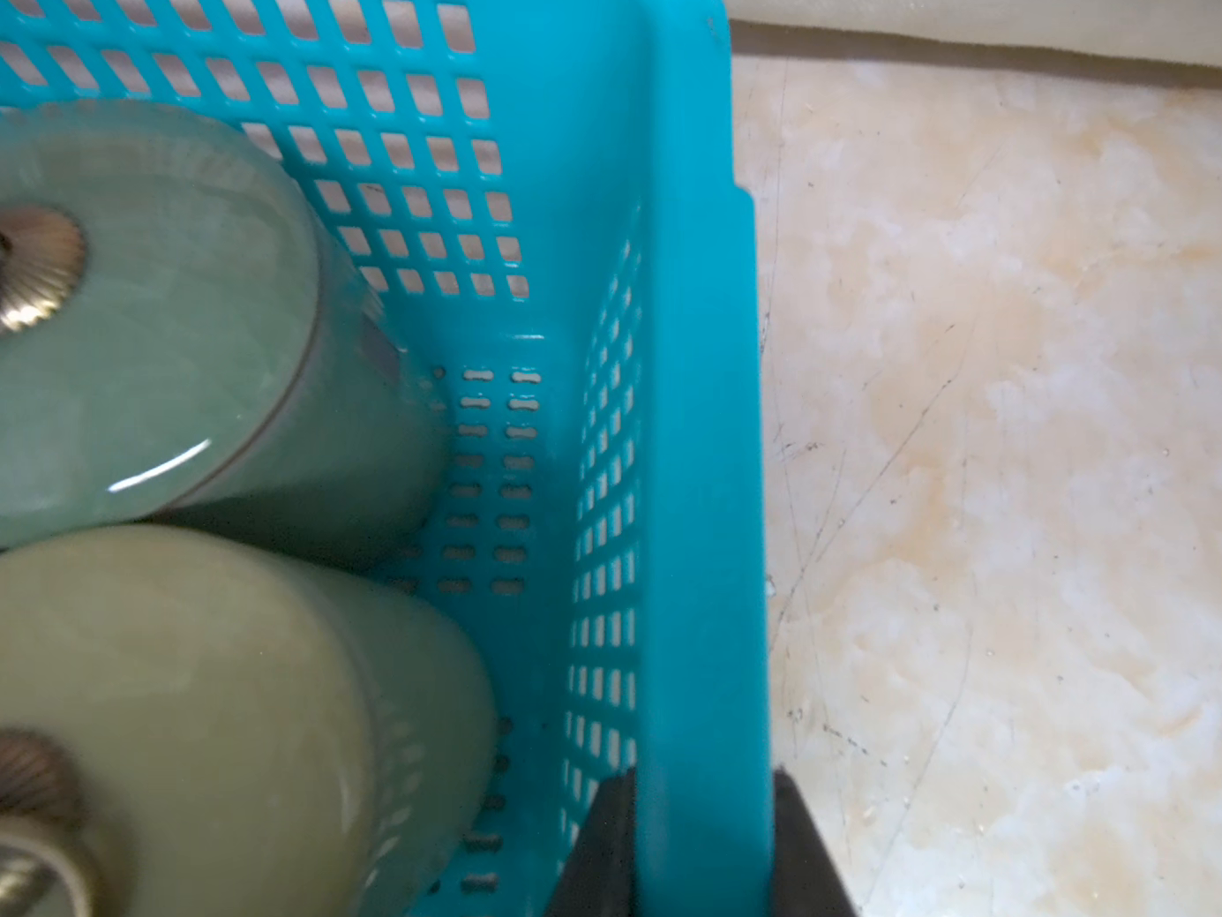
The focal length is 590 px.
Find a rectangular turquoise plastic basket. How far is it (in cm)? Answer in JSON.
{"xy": [487, 103], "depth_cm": 13.1}
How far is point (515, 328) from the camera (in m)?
0.18
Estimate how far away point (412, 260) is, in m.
0.16
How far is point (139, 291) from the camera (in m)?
0.10
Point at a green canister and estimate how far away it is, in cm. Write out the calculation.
Location: (116, 349)
Opposite edges: (132, 519), (156, 105)
Size in the image = √((156 − 132)² + (519 − 105)²) = 415 px
Physical size ≈ 7.2 cm
Depth = focal length × physical size / size in the image = 590 × 7.2 / 415 = 10.2 cm
